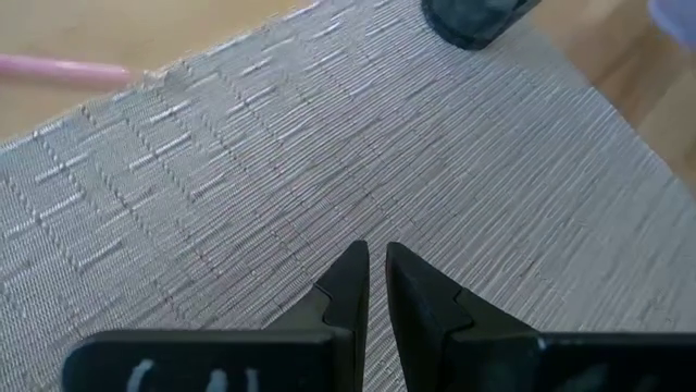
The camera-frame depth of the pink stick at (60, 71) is 181 mm.
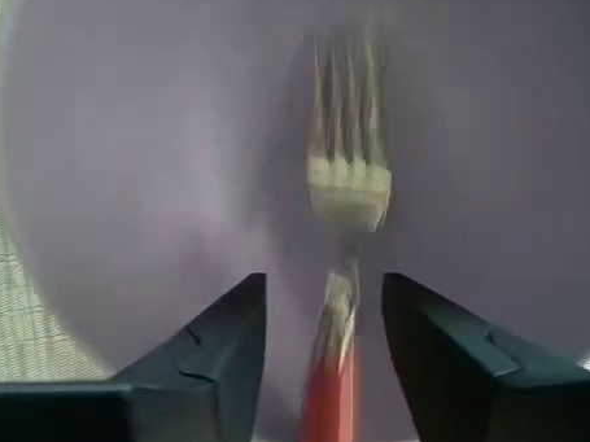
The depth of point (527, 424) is 53 mm.
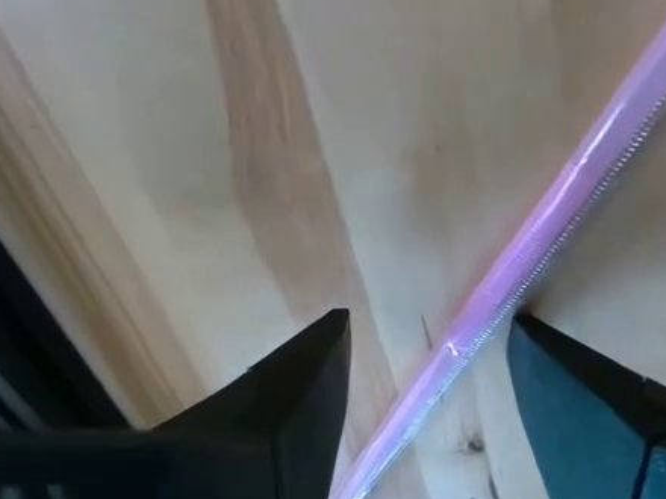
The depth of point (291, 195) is 105 mm.
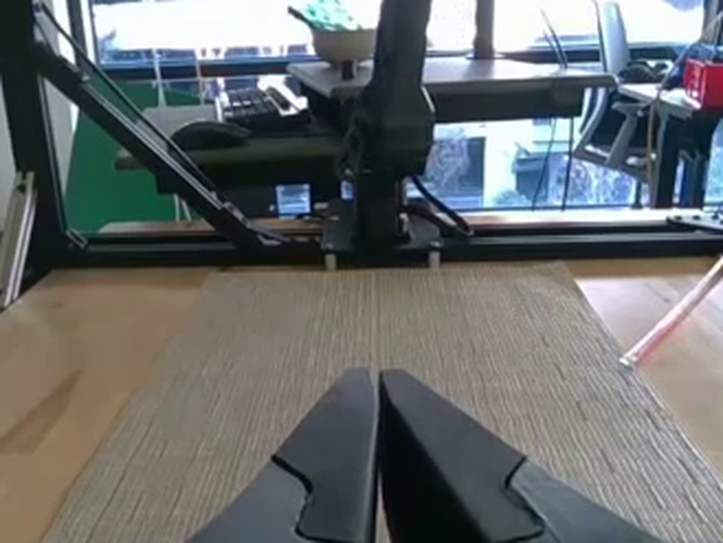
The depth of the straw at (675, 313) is 615 mm.
